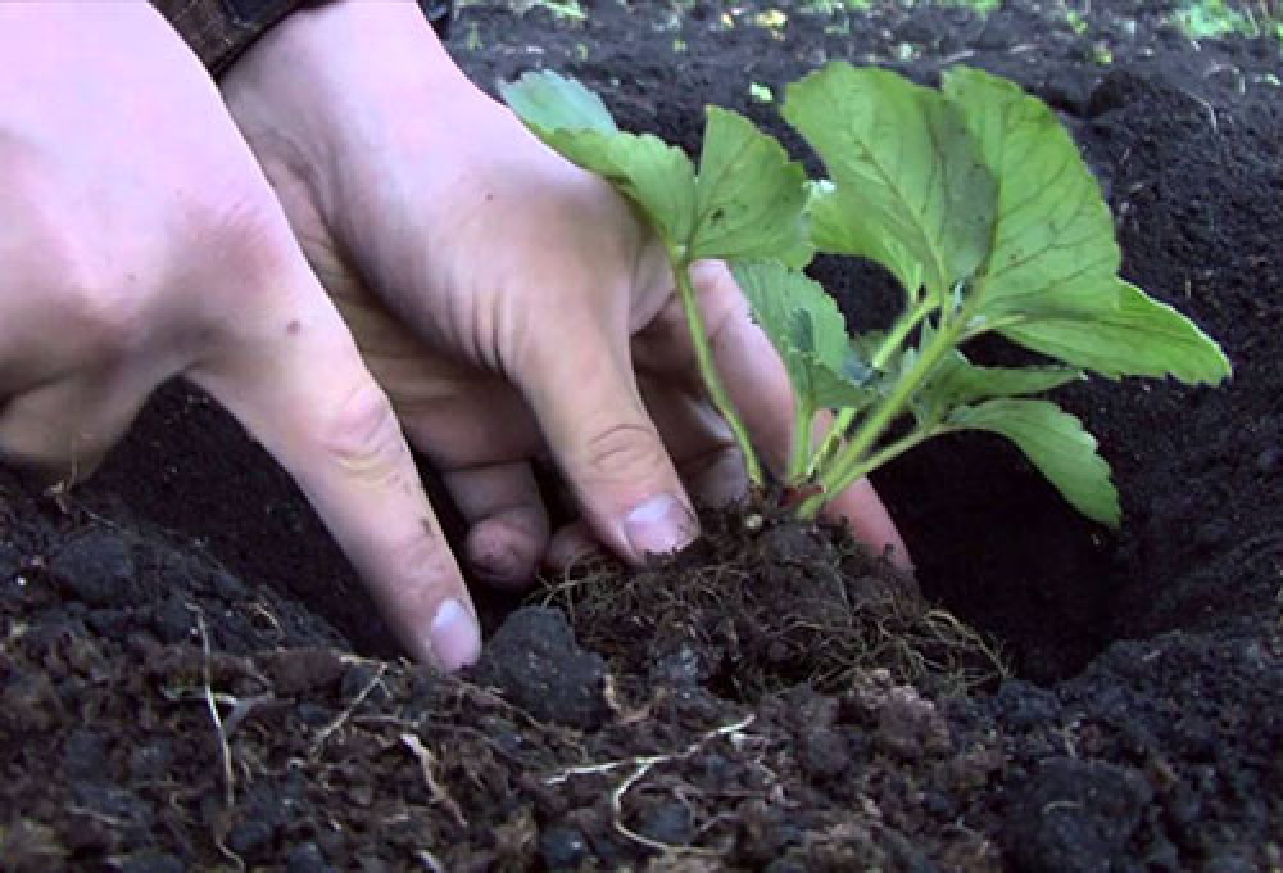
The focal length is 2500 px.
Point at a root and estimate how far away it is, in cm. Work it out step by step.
Position in the image: (640, 774)
Edges: (545, 784), (755, 717)
Span in pixels = sqrt((755 - 545)^2 + (784 - 717)^2) = 220 px
Actual span: about 3.9 cm
Distance = focal length * actual span / span in pixels = 2500 * 3.9 / 220 = 44.3 cm
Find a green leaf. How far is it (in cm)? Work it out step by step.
Position in the image: (1066, 250)
Edges: (953, 70), (1153, 376)
Span in pixels = sqrt((1153 - 953)^2 + (376 - 70)^2) = 366 px
Actual span: about 7.3 cm
Distance = focal length * actual span / span in pixels = 2500 * 7.3 / 366 = 49.9 cm
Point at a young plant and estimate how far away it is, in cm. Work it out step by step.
Position in the image: (930, 232)
Edges: (504, 88), (1217, 381)
Span in pixels = sqrt((1217 - 504)^2 + (381 - 88)^2) = 771 px
Actual span: about 16.3 cm
Distance = focal length * actual span / span in pixels = 2500 * 16.3 / 771 = 52.9 cm
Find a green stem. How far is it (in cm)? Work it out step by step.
Position in the image: (714, 371)
Edges: (671, 250), (758, 489)
Span in pixels = sqrt((758 - 671)^2 + (489 - 250)^2) = 254 px
Actual span: about 5.8 cm
Distance = focal length * actual span / span in pixels = 2500 * 5.8 / 254 = 57.1 cm
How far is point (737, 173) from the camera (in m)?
0.528
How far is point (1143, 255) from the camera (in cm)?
70.2
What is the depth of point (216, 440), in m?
0.659
